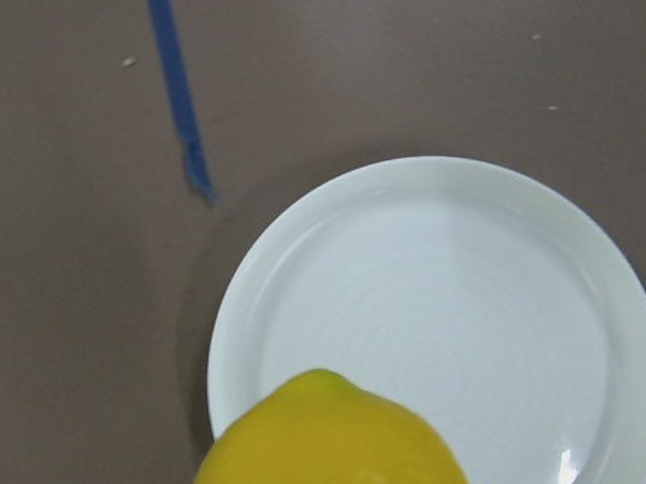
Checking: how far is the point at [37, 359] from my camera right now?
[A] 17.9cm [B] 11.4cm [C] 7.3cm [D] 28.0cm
D

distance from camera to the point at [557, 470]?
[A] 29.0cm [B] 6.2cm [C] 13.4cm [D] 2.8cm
A

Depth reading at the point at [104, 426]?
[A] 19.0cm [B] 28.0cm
B

